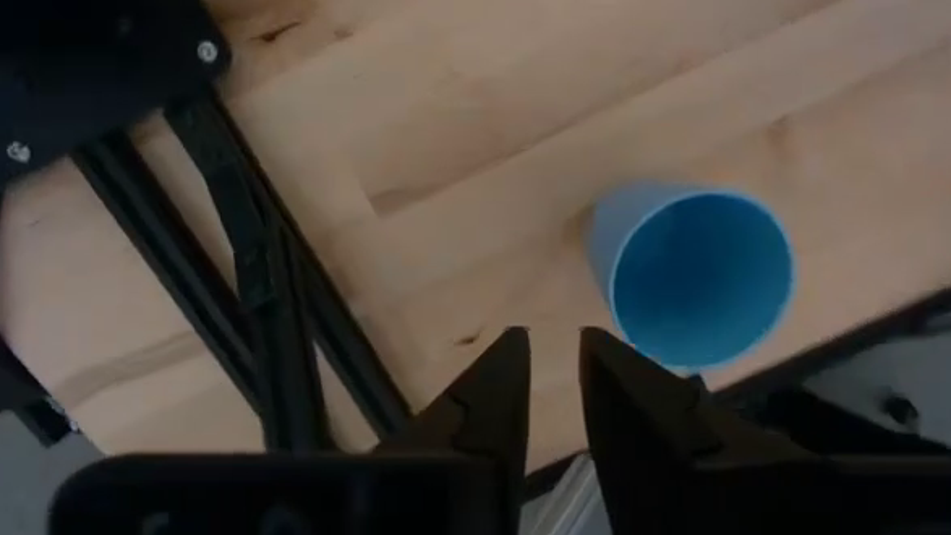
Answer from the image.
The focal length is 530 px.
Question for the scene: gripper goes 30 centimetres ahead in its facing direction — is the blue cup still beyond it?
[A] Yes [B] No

[B] No

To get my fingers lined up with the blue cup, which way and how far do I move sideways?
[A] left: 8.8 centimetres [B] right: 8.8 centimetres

[B] right: 8.8 centimetres

